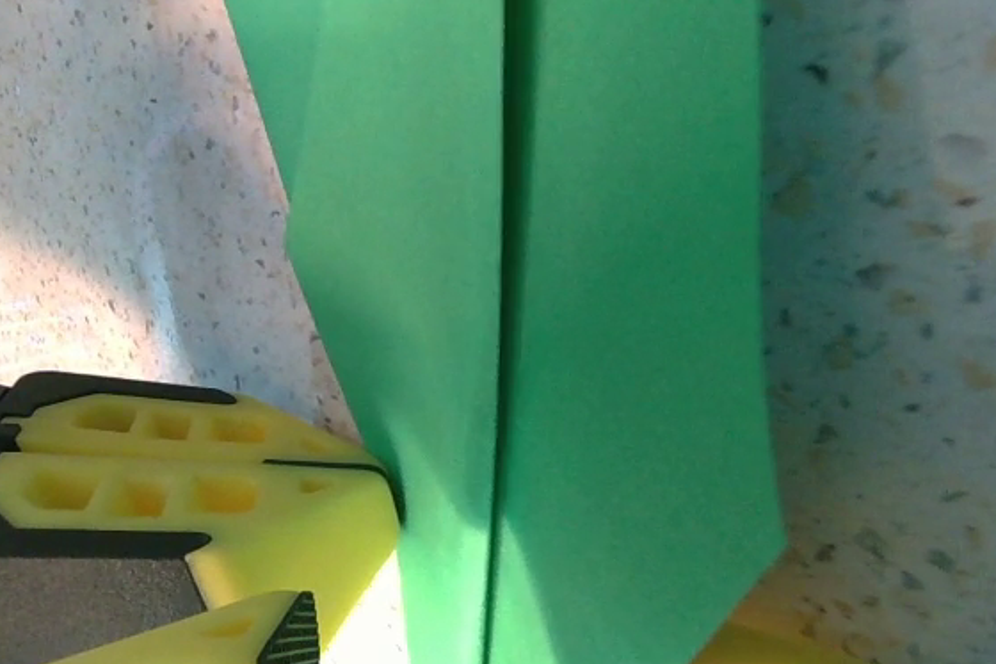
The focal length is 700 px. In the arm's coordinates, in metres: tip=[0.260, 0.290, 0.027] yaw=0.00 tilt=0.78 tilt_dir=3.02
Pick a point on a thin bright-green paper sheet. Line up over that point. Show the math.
Thin bright-green paper sheet: at (513, 127)
Spot straight below the gripper: (510, 580)
Offset right in the image ~ -0.001 m
Offset up in the image ~ 0.062 m
Image right, in the arm's axes = (cos(yaw), sin(yaw)) = (cos(0.00), sin(0.00)) = (1.000, 0.000)
Image up, in the arm's axes = (-sin(yaw), cos(yaw)) = (0.000, 1.000)
Move = offset right * image right + offset up * image up = -0.001 * (1.000, 0.000) + 0.062 * (0.000, 1.000) = (-0.001, 0.062) m
Target = tip + move = (0.260, 0.290) + (-0.001, 0.062) = (0.259, 0.352) m
Distance to move = sqrt((-0.001)**2 + 0.062**2) = 0.062 m
Lined up before the move (within 0.02 m)? 0.062 >= 0.02, so no
